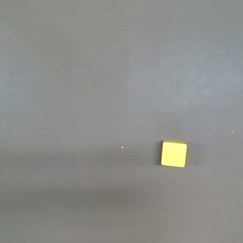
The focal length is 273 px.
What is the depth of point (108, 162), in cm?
62.2
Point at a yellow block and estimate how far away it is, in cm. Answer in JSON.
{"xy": [173, 154], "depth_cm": 56.3}
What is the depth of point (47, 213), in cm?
65.0
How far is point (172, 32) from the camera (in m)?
0.566
